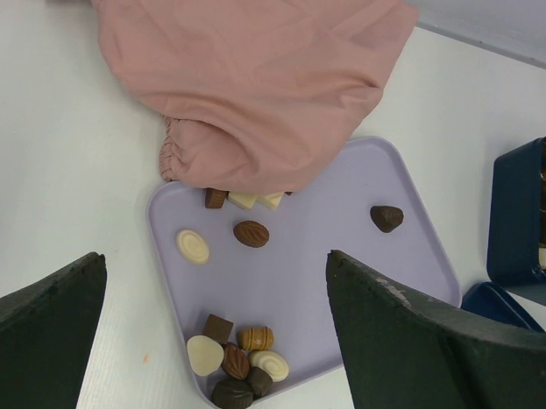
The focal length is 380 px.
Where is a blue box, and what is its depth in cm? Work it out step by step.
Location: (516, 273)
Edges: (536, 139), (536, 301)
Span in the image = 301 - 139 = 162 px
True span ≈ 18.8 cm
Distance from the camera = focal length · true span / span in the image = 380 · 18.8 / 162 = 44.1 cm
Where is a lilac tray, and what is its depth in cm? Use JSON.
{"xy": [258, 286], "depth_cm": 37.5}
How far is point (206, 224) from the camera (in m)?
0.384
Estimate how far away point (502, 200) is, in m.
0.455
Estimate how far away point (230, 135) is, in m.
0.354
